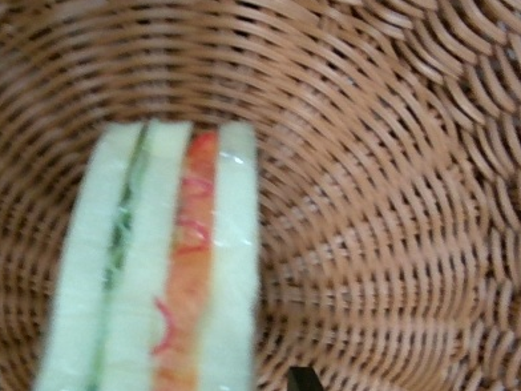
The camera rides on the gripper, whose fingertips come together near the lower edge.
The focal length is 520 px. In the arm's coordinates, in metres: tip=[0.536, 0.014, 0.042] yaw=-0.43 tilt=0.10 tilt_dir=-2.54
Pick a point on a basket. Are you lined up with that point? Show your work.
Basket: at (404, 37)
Where the gripper would land: (147, 376)
Gap right in the image ≈ 0.080 m
Gap up in the image ≈ 0.103 m
Image right, in the arm's axes = (cos(yaw), sin(yaw)) = (cos(-0.43), sin(-0.43)) = (0.909, -0.417)
Image up, in the arm's axes = (-sin(yaw), cos(yaw)) = (0.417, 0.909)
Move = gap right × image right + gap up × image up = 0.080 × (0.909, -0.417) + 0.103 × (0.417, 0.909) = (0.116, 0.060) m
Target = tip + move = (0.536, 0.014) + (0.116, 0.060) = (0.652, 0.074) m
Length of the move = √(0.116² + 0.060²) = 0.131 m
Lined up (within 0.02 m)? 0.131 ≥ 0.02, so no
